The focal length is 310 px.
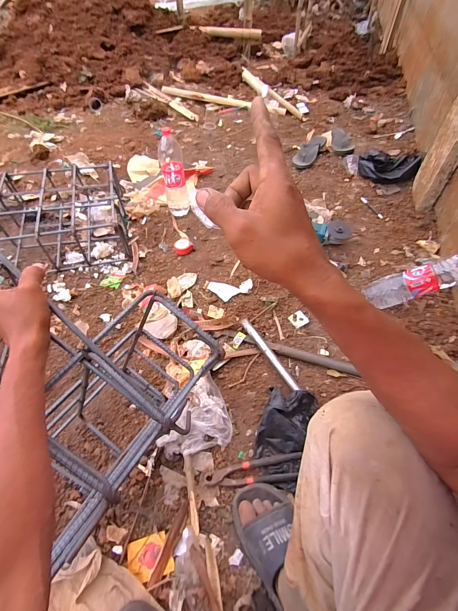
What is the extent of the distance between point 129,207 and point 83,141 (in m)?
0.63

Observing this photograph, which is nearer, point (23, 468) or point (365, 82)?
point (23, 468)

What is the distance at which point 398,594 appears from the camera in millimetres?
297

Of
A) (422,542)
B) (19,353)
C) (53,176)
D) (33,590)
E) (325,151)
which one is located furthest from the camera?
(325,151)

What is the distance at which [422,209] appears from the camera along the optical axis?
1190 millimetres

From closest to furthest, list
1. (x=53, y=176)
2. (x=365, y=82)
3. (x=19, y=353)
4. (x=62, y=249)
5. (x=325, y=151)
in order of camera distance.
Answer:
(x=19, y=353) < (x=62, y=249) < (x=53, y=176) < (x=325, y=151) < (x=365, y=82)

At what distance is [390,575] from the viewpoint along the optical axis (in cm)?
29.6

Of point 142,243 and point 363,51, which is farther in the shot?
point 363,51

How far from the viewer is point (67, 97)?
6.038 feet

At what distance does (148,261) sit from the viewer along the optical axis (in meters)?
1.09

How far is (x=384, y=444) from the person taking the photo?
280mm

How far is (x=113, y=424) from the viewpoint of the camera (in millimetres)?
739

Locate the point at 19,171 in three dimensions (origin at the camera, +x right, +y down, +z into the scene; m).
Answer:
(-0.949, -0.606, 1.385)

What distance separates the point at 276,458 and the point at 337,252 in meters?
0.74

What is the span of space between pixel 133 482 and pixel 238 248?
633 mm

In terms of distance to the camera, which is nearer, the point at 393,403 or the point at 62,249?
the point at 393,403

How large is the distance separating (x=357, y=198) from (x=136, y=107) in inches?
53.57

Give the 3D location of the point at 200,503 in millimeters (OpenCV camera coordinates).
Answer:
(-59, 415, 640)

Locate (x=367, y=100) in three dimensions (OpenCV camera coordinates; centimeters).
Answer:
(84.3, -124.0, 185.2)

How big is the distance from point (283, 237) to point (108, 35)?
2.68 m

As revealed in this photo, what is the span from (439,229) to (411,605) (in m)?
1.13

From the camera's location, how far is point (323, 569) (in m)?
0.39

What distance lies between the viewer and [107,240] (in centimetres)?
113.8
